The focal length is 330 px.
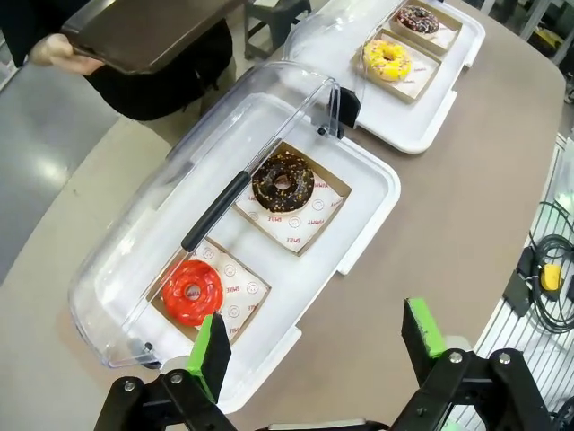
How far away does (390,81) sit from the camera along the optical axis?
1.768 ft

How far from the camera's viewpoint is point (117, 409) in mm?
77

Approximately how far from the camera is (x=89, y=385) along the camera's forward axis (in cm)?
121.0

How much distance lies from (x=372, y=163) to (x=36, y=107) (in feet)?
7.962

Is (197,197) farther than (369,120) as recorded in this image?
No

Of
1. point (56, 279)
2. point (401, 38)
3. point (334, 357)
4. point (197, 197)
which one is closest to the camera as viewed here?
point (197, 197)

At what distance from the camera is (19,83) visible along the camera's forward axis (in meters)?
1.873

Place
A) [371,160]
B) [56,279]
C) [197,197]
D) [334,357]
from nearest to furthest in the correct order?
1. [197,197]
2. [334,357]
3. [371,160]
4. [56,279]

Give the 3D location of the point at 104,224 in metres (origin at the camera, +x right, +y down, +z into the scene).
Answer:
(-0.912, 0.028, 1.462)

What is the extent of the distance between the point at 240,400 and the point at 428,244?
36.5cm

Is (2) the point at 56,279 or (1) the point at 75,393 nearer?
(1) the point at 75,393

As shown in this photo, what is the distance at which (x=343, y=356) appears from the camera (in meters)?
0.439

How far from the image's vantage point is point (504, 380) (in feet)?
0.253

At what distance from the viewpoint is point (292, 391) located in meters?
0.429

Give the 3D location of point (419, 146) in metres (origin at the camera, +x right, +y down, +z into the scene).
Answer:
(0.217, -0.118, 0.490)

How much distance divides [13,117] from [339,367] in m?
2.717

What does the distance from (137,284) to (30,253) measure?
5.629 feet

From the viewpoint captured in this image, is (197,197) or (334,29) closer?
(197,197)

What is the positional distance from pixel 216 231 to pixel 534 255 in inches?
26.68

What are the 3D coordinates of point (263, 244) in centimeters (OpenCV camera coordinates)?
(-3.3, 3.7, 47.9)

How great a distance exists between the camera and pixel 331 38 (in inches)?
22.73

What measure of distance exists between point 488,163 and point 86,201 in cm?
174.1

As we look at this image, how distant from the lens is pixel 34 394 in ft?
3.922
